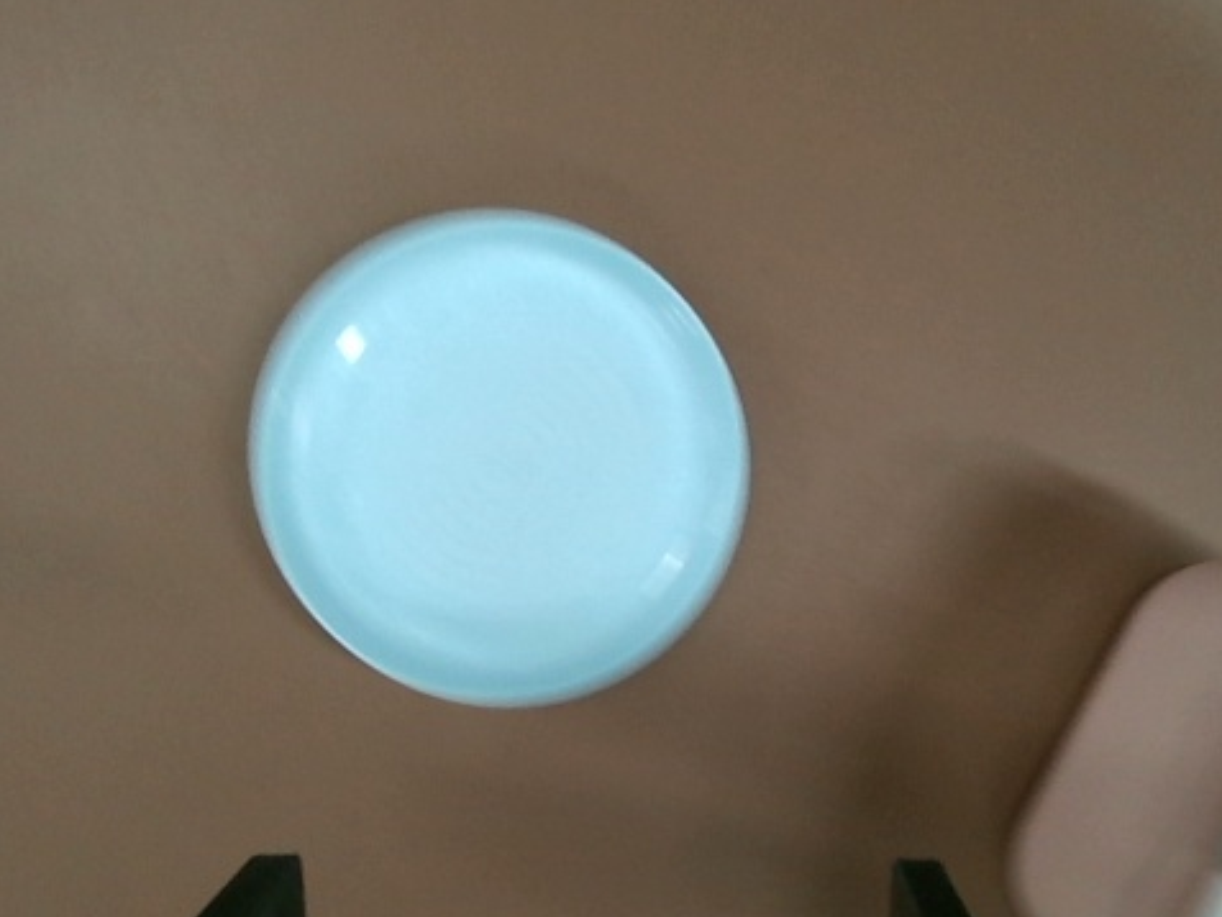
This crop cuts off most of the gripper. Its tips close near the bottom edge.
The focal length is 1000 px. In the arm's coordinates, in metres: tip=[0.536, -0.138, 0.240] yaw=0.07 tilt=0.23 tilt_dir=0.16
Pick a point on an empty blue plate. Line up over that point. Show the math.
Empty blue plate: pixel (500, 452)
Going straight down, the gripper lands at: (496, 658)
Error right in the picture ≈ 0.005 m
Error up in the picture ≈ 0.082 m
Picture right, in the arm's axes = (cos(yaw), sin(yaw)) = (cos(0.07), sin(0.07)) = (0.998, 0.070)
Picture up, in the arm's axes = (-sin(yaw), cos(yaw)) = (-0.070, 0.998)
Move = error right · picture right + error up · picture up = 0.005 · (0.998, 0.070) + 0.082 · (-0.070, 0.998) = (-0.001, 0.082) m
Goal = tip + move = (0.536, -0.138) + (-0.001, 0.082) = (0.535, -0.056) m
Length of the move = √((-0.001)² + 0.082²) = 0.082 m
Lined up before the move (within 0.02 m)? 0.082 ≥ 0.02, so no
